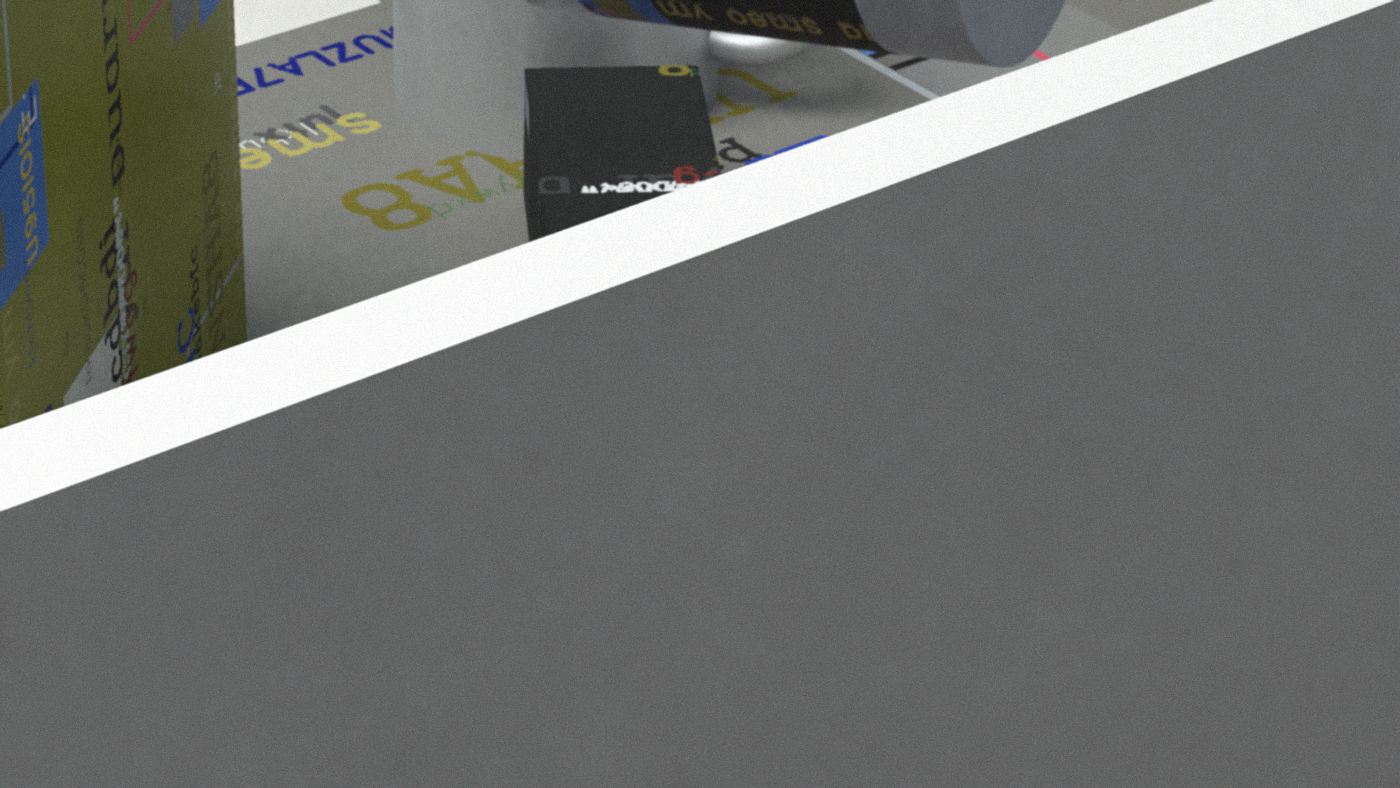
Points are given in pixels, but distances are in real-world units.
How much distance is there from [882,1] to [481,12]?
20.02 inches

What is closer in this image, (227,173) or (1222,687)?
(1222,687)

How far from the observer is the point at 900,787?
74.2cm

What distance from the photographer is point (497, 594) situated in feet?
2.114

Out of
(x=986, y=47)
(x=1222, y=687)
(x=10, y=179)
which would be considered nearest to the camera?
(x=986, y=47)

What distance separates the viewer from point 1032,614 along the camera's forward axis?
74.5 centimetres

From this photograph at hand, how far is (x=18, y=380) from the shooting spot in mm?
738

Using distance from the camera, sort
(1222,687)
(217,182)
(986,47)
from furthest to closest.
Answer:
(217,182) → (1222,687) → (986,47)

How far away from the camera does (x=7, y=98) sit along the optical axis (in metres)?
0.712

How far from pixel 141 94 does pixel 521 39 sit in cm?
21.1

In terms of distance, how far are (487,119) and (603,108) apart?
6.2cm

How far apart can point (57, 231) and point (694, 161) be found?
0.722 ft

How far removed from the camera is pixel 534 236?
0.943m

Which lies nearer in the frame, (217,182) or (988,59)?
(988,59)

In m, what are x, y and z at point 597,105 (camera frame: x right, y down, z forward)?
(-0.026, -0.072, 0.954)

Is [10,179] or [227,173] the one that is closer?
[10,179]

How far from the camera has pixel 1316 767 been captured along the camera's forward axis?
837 millimetres

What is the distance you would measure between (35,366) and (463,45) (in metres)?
0.274

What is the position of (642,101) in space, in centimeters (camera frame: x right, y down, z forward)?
(-1.4, -7.3, 95.6)

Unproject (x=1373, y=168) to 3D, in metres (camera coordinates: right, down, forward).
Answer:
(0.133, -0.045, 0.754)

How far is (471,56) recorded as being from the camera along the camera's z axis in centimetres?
99.8

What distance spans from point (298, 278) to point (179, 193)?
0.124 meters

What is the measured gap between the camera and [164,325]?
830 millimetres
